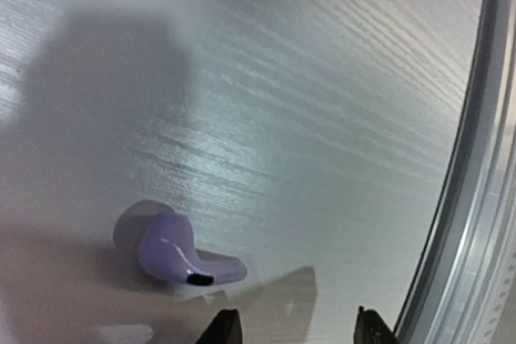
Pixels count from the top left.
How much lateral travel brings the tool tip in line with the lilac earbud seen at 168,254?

3.0 cm to the left

